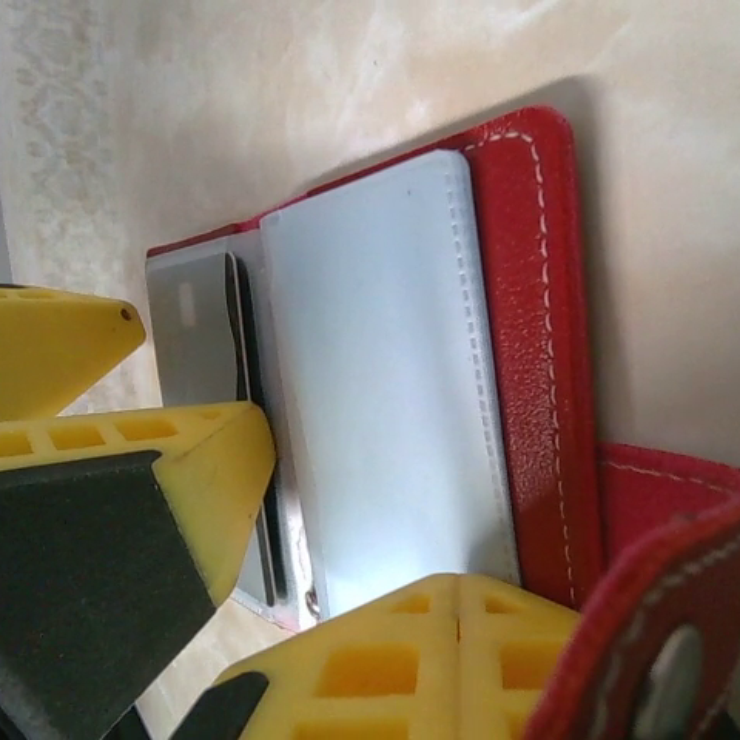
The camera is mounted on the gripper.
Gripper needs to face the wallet at (x=589, y=494). What's the shift across and up/down?
15 mm to the right / 27 mm up
